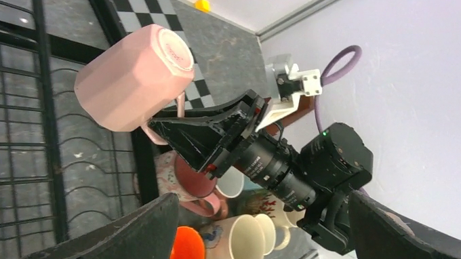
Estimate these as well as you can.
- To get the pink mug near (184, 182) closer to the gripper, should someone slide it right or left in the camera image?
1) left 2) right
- 2
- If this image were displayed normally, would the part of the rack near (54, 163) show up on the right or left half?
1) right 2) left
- 2
